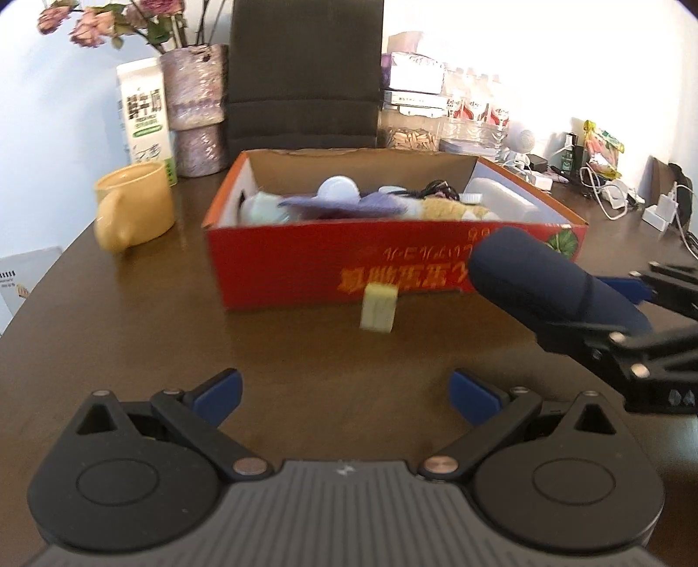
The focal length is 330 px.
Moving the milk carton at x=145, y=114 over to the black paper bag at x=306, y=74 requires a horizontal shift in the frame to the right.
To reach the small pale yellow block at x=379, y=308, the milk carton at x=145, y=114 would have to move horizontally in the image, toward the right.
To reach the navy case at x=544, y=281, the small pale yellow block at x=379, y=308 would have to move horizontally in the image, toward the right.
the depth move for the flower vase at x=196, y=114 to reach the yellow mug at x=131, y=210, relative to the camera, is closer
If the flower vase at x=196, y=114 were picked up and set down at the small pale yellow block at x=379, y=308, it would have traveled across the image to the right.
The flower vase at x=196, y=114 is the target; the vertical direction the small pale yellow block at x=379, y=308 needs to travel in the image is up.
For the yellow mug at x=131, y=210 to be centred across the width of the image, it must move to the right.
